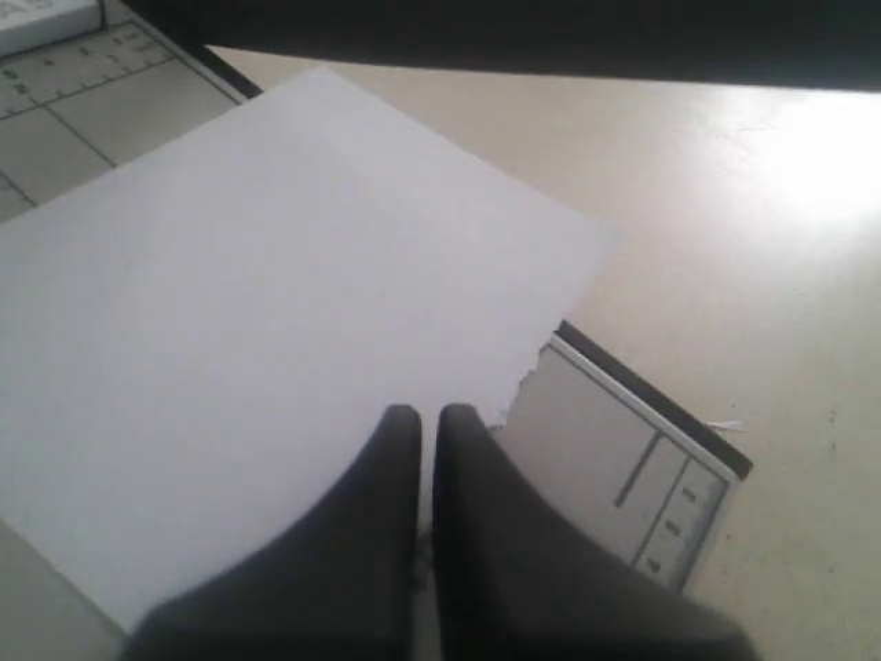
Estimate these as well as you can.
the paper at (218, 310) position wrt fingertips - Left: 4.9 cm, up: 1.9 cm, forward: 3.5 cm.
